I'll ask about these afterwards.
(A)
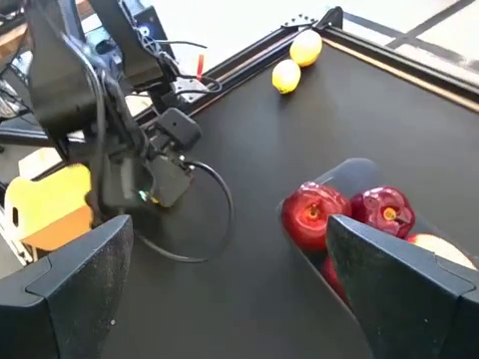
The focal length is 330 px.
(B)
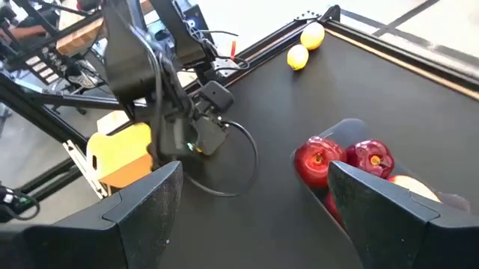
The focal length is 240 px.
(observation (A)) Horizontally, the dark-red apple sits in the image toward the right.
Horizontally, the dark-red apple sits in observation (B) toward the right.
